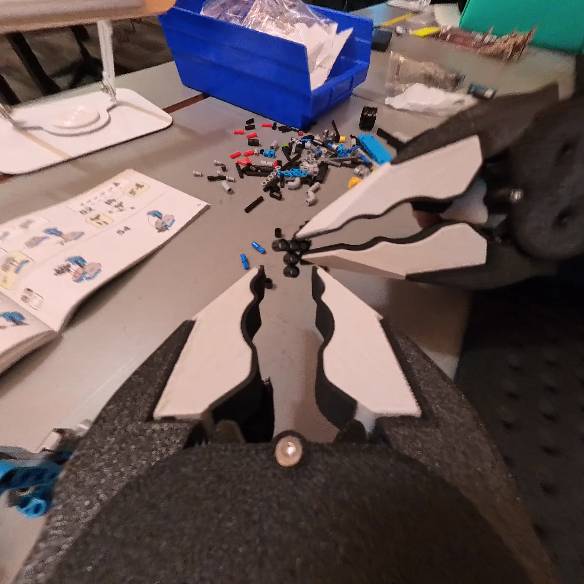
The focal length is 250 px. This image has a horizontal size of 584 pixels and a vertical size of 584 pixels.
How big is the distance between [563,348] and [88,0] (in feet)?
1.70

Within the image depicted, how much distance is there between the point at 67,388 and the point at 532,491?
299mm

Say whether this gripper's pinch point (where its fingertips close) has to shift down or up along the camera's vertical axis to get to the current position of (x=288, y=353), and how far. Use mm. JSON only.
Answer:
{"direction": "down", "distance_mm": 63}

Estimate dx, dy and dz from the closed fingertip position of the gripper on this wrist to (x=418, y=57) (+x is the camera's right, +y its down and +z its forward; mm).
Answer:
(339, -615, 506)

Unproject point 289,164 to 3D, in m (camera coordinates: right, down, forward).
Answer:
(-0.004, -0.174, 0.334)

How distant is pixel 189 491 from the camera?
4.5 centimetres

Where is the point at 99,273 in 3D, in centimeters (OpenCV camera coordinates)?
(-16.6, -1.6, 21.2)

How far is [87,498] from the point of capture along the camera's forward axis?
48mm

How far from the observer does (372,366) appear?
75 millimetres

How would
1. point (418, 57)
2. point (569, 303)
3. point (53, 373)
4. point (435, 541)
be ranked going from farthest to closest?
point (418, 57)
point (569, 303)
point (53, 373)
point (435, 541)

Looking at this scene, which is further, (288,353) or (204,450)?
(288,353)

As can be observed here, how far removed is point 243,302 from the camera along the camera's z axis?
10.2 cm

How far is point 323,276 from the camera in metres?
0.12

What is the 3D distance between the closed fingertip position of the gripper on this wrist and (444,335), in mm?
153

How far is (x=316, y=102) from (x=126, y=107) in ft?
0.99

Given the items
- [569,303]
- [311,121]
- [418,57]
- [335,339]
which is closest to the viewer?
[335,339]

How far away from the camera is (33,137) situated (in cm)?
32.8

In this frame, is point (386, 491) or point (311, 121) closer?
point (386, 491)

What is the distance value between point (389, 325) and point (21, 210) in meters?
0.38

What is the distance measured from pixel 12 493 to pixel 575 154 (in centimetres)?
32.1

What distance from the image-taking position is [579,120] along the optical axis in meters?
0.11

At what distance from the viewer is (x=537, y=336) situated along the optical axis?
193mm

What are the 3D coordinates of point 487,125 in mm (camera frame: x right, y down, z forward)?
(92, -79, 116)

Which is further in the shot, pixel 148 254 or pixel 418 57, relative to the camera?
pixel 418 57

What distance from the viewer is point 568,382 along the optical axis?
0.17 m

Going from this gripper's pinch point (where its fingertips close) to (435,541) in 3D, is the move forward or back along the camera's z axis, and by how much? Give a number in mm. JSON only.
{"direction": "back", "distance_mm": 112}

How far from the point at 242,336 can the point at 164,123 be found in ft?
1.41
